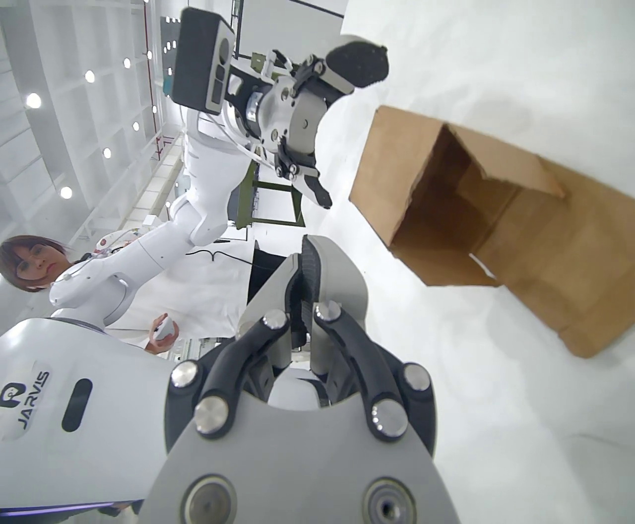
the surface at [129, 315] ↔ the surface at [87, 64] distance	5.37 m
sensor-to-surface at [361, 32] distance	0.37 m
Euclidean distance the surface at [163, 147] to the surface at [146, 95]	1.16 m
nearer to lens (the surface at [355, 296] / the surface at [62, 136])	the surface at [355, 296]
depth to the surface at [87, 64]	3.57 m
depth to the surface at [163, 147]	5.79 m
